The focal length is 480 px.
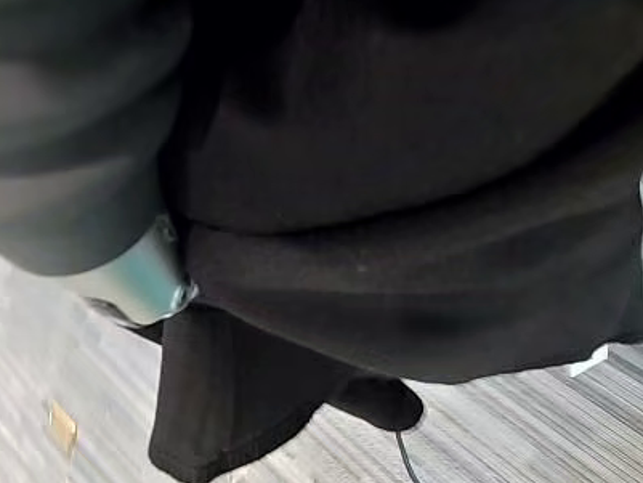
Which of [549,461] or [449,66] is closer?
[449,66]

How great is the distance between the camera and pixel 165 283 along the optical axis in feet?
0.315

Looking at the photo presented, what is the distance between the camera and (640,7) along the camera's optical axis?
0.275 feet

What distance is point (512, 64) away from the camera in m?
0.083

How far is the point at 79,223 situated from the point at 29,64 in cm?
2.6

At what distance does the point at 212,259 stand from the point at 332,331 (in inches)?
1.36

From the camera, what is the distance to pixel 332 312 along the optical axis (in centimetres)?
10.8

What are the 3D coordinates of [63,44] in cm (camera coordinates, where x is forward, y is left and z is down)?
(6.3, 3.6, -2.8)

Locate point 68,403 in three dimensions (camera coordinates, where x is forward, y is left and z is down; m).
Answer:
(1.415, 0.783, 0.503)

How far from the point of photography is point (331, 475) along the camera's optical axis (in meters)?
1.025

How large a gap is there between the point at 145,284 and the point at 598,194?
0.087 metres

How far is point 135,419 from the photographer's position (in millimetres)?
1281

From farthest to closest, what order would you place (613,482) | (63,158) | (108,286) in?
(613,482) > (108,286) > (63,158)

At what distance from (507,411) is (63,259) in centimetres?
90.8

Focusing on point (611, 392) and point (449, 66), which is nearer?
point (449, 66)

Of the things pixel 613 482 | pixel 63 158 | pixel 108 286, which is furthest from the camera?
pixel 613 482

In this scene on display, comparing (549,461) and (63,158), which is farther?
(549,461)

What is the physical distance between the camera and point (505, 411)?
869 millimetres

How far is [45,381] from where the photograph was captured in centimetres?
146.3

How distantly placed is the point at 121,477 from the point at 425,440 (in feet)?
2.928

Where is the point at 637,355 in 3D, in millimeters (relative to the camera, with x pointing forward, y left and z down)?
(773, -456, 166)

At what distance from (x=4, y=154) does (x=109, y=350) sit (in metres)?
1.421

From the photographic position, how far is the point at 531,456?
0.847 meters
